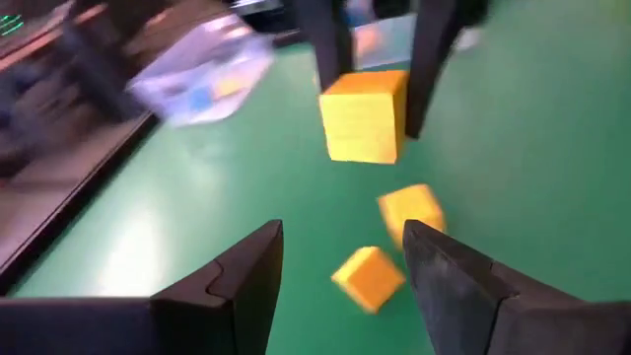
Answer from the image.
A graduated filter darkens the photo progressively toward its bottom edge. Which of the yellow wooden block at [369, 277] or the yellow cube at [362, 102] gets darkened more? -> the yellow wooden block
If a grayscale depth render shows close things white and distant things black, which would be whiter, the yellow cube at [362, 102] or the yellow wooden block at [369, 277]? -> the yellow cube
